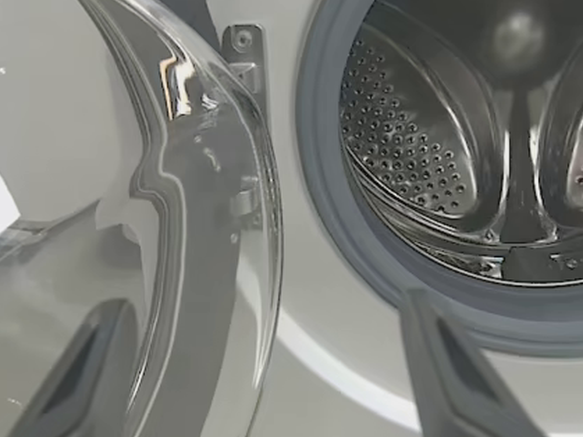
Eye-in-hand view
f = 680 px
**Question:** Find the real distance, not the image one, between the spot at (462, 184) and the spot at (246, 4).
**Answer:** 441 mm

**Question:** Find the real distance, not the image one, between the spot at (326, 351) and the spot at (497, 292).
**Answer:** 136 mm

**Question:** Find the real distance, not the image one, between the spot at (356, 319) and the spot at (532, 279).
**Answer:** 131 mm

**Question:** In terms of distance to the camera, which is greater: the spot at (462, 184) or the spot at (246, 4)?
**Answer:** the spot at (462, 184)

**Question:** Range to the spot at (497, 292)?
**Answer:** 516 mm

